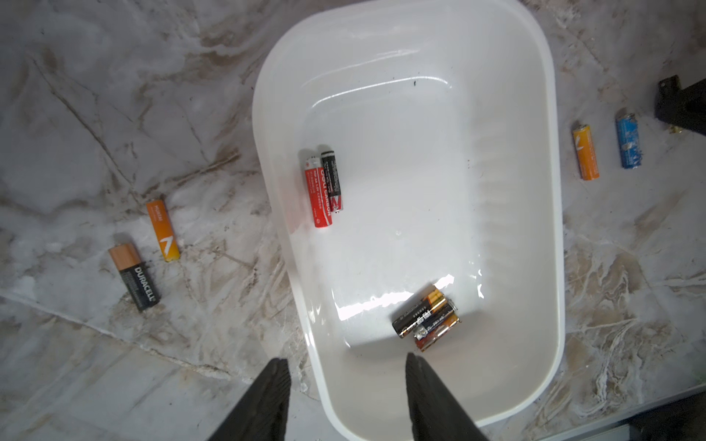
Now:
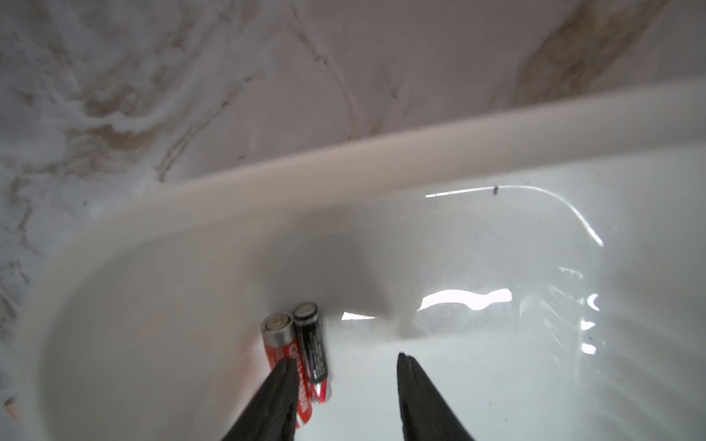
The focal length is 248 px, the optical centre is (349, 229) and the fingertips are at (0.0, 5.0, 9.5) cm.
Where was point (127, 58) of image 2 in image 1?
[231, 16]
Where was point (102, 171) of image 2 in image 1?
[205, 78]
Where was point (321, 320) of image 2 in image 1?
[335, 160]
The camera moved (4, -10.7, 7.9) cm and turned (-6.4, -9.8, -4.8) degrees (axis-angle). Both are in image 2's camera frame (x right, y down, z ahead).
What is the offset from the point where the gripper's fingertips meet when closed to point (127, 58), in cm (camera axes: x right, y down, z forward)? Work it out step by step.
Same point in image 1: (231, 16)
Lens distortion: small
Corrected for the turn = (231, 16) rotated by (6.4, 9.8, 4.8) degrees = (289, -30)
Shift in x = 289 - 127 = 162 px
Pixels from centre = 289 - 349 = -60 px
Depth = (focal length * move right - pixels from centre * move ahead) / shift = (248 * 4 - (-60) * 7.9) / 162 = (992 - (-474)) / 162 = 1466 / 162 = 9.0 cm
Right of the camera ≈ -8.0 cm
Down from the camera ≈ -5.9 cm
Offset = (right, down, depth) - fingertips = (-8.0, -5.9, 9.0) - (0.0, 5.0, 9.5) = (-8.0, -10.9, -0.5) cm
Between the fingers? no
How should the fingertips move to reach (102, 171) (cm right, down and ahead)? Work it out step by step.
Same point in image 1: (205, 78)
Lens distortion: small
Corrected for the turn = (205, 78) rotated by (6.4, 9.8, 4.8) degrees = (262, 41)
Shift in x = 262 - 102 = 160 px
Pixels from centre = 262 - 349 = -87 px
Depth = (focal length * move right - pixels from centre * move ahead) / shift = (248 * 4 - (-87) * 7.9) / 160 = (992 - (-687.3)) / 160 = 1679.3 / 160 = 10.5 cm
Right of the camera = (x - centre x) * depth / focal length = (102 - 349) * 10.5 / 248 = -10.5 cm
Down from the camera = (y - centre y) * depth / focal length = (171 - 229) * 10.5 / 248 = -2.5 cm
Offset = (right, down, depth) - fingertips = (-10.5, -2.5, 10.5) - (0.0, 5.0, 9.5) = (-10.5, -7.5, 1.0) cm
Between the fingers? no
